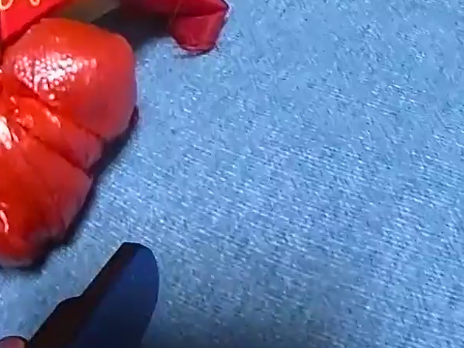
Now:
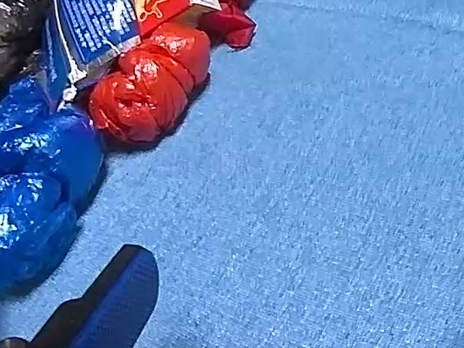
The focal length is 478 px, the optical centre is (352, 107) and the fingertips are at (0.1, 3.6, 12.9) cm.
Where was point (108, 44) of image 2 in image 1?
out of view
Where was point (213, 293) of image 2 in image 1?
out of view
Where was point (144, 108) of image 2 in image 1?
out of view
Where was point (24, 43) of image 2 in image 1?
out of view
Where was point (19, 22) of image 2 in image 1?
out of view
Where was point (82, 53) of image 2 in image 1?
out of view
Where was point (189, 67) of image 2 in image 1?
[87, 120]
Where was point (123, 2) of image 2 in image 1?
out of view
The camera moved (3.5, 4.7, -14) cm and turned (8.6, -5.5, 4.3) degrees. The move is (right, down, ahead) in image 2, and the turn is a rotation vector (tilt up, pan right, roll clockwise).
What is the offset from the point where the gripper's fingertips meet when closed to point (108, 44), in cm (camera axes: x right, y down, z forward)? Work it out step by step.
Same point in image 1: out of view, so can't triangulate
Depth by eye ≈ 23.6 cm
Right of the camera ≈ -13.4 cm
Down from the camera ≈ -3.5 cm
Offset = (right, down, depth) - fingertips = (-13.4, -3.5, 23.6) - (0.1, 3.6, 12.9) = (-13.5, -7.1, 10.7) cm
Between the fingers? no
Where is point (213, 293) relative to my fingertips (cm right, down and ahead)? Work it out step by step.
Same point in image 1: out of view, so can't triangulate
Depth by eye ≈ 18.2 cm
Right of the camera ≈ -5.8 cm
Down from the camera ≈ 7.7 cm
Offset = (right, down, depth) - fingertips = (-5.8, 7.7, 18.2) - (0.1, 3.6, 12.9) = (-5.9, 4.1, 5.3) cm
Between the fingers? no
